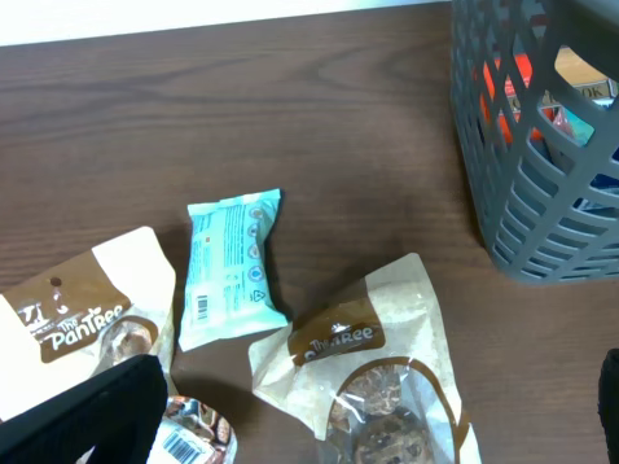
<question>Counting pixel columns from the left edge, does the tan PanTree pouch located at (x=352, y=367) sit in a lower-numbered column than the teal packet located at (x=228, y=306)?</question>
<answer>no</answer>
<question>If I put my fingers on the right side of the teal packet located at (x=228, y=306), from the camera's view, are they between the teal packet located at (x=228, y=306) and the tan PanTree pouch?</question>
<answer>yes</answer>
